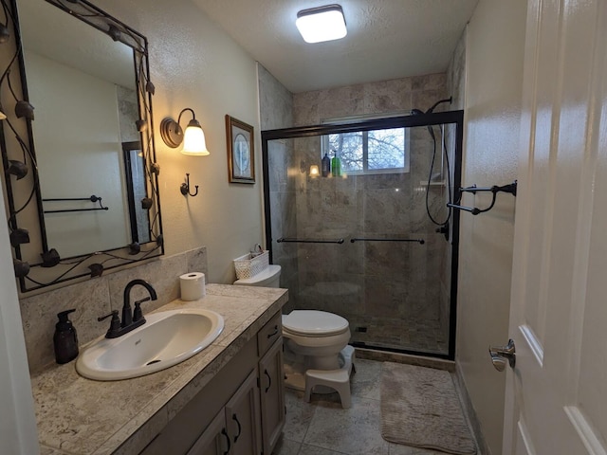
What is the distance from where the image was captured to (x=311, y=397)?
201 centimetres

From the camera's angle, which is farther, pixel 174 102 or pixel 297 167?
pixel 297 167

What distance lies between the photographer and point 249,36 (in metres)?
2.00

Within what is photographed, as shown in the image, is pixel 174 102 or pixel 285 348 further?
pixel 285 348

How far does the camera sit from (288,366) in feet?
7.32

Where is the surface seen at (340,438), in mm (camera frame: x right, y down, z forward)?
(210, 1215, 1666)

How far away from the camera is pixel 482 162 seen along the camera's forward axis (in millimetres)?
1588

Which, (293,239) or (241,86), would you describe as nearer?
(241,86)

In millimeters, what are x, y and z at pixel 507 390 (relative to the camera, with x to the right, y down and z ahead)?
(572, 455, 810)

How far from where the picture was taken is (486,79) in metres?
1.53

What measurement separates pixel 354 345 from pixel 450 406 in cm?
86

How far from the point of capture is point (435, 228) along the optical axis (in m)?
2.69

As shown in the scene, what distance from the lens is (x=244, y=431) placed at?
119 centimetres

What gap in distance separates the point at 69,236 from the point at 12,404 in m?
0.78

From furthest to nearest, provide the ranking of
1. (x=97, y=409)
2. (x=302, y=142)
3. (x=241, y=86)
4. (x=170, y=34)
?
(x=302, y=142)
(x=241, y=86)
(x=170, y=34)
(x=97, y=409)

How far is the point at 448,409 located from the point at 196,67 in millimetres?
2593

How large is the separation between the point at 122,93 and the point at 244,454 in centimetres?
159

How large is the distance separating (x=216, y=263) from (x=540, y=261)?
1651mm

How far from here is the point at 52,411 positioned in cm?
72

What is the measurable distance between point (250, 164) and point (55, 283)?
1578 millimetres

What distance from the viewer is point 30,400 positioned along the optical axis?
0.43 m

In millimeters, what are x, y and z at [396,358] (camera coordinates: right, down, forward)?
(767, 1078, 2375)

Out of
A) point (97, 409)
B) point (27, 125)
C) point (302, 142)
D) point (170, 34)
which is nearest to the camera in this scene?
point (97, 409)
